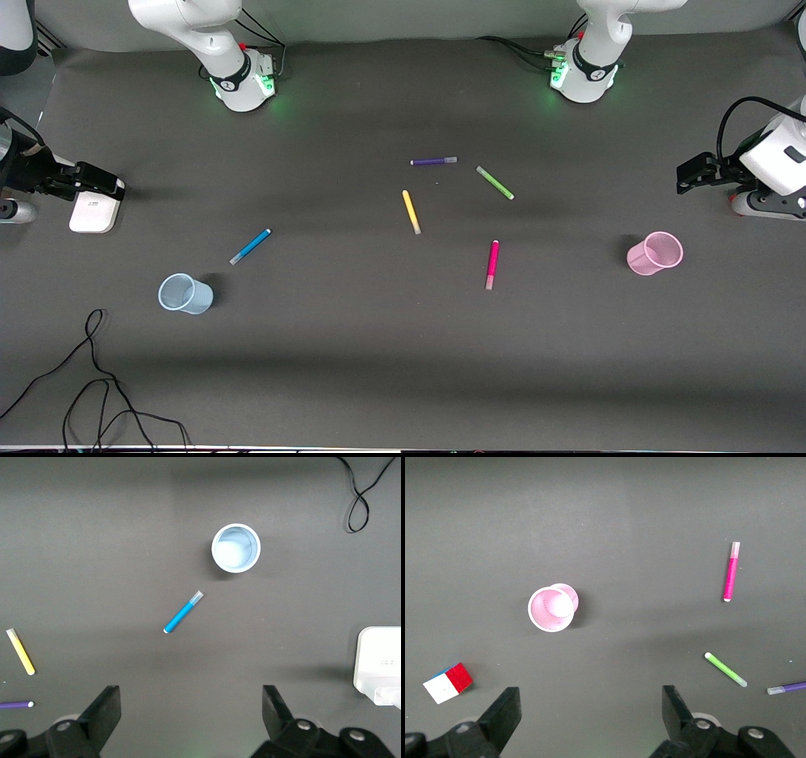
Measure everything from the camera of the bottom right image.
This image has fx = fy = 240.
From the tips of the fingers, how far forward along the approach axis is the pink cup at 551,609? 40.0 centimeters
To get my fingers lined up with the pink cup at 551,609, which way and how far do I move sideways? left by 11.8 centimeters
